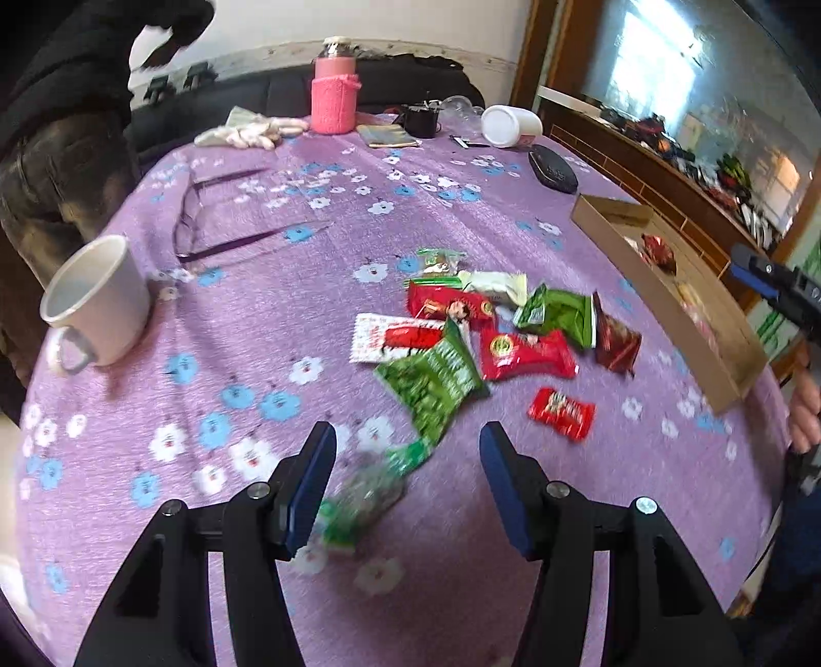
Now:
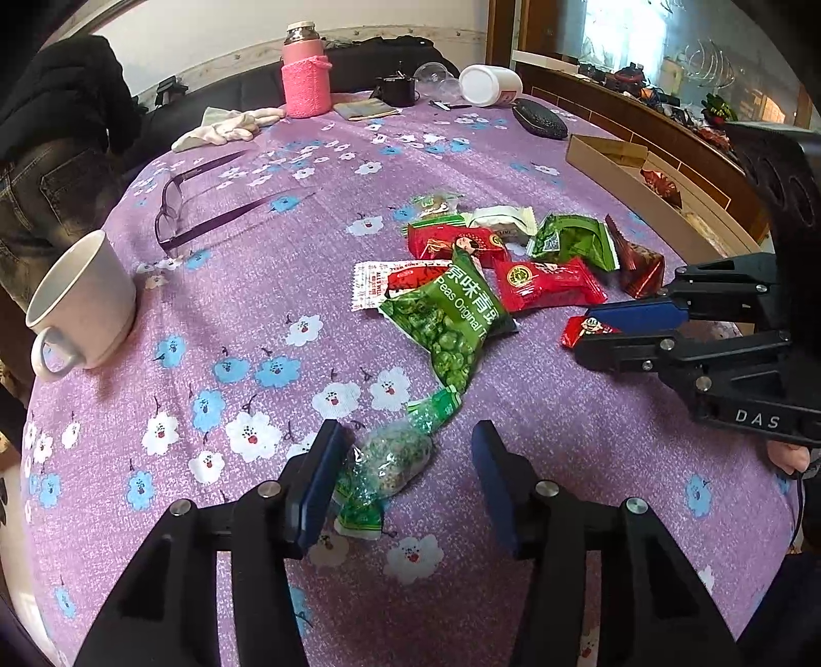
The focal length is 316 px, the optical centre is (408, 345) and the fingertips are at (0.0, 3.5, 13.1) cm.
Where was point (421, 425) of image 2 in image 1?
[397, 468]
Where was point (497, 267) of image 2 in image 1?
[483, 336]
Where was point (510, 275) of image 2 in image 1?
[493, 345]
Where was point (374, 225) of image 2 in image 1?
[379, 273]
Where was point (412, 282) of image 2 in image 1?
[405, 342]
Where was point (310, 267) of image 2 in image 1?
[316, 308]
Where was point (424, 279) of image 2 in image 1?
[417, 341]
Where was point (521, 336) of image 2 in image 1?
[494, 399]
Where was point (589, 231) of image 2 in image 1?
[574, 308]
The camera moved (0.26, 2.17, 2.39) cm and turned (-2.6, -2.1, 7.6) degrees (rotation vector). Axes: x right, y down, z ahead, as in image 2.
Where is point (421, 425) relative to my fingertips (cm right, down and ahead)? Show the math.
Same point in image 1: (397, 468)
Lens distortion: too large to triangulate
Depth ≈ 12.3 cm
Right of the camera = (x - centre x) * depth / focal length = (421 - 408) * 12.3 / 316 = 0.5 cm
Down from the camera = (y - centre y) * depth / focal length = (425 - 345) * 12.3 / 316 = 3.1 cm
Offset = (right, down, depth) - fingertips = (0.5, 3.1, 12.3) - (0.0, 3.5, 13.1) = (0.5, -0.4, -0.8) cm
Between the fingers? yes
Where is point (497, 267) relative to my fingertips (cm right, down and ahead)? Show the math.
Same point in image 1: (483, 336)
Lens distortion: small
Without the rotation = (483, 336) rotated by (2.6, 2.1, -7.6) degrees = (493, 311)
Shift in y = 311 - 267 = 44 px
Pixels from centre = 311 - 345 = -34 px
Depth = (focal length * move down - pixels from centre * move ahead) / shift = (316 * 2.17 - (-34) * 2.39) / 44 = (685.72 - (-81.26)) / 44 = 766.98 / 44 = 17.4 cm
Right of the camera ≈ 5.2 cm
Down from the camera ≈ -4.5 cm
Offset = (right, down, depth) - fingertips = (5.2, -4.5, 17.4) - (0.0, 3.5, 13.1) = (5.2, -8.0, 4.3) cm
Between the fingers? no
